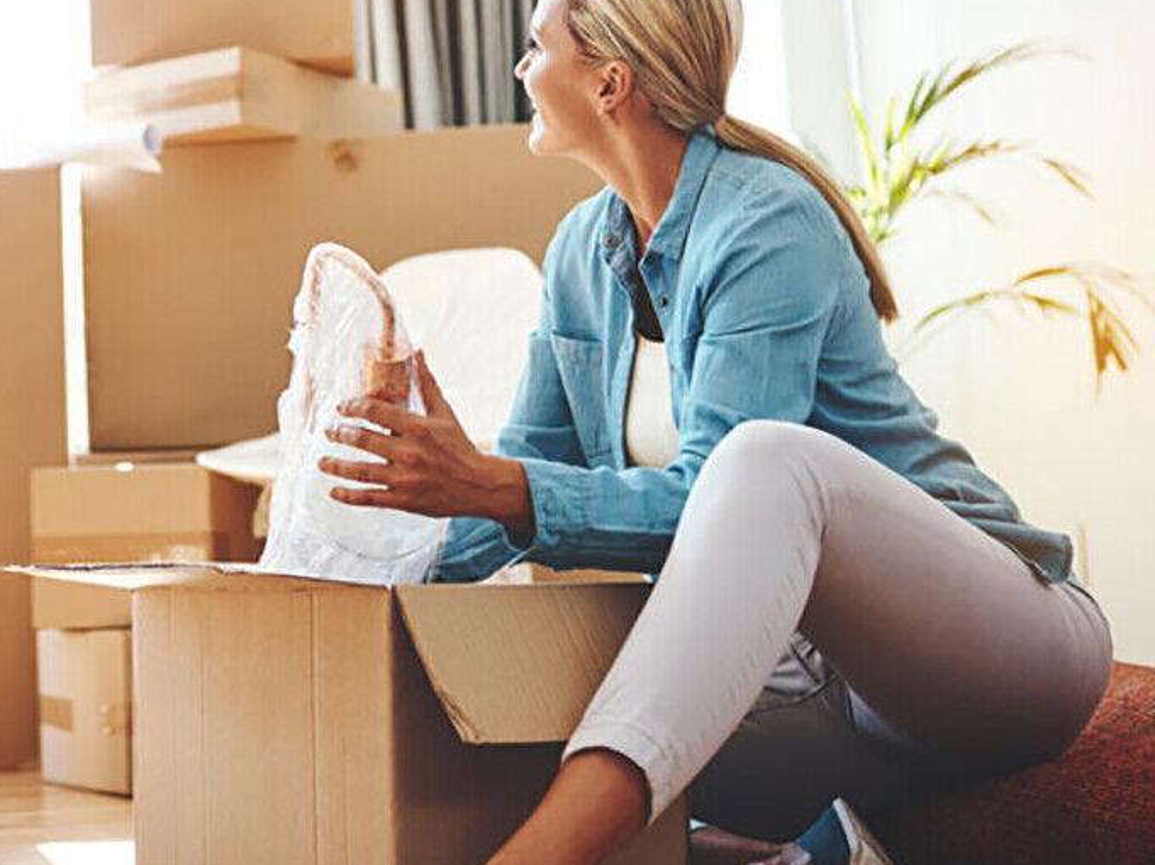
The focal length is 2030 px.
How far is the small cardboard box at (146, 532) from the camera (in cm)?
251.4
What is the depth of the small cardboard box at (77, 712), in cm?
247.7
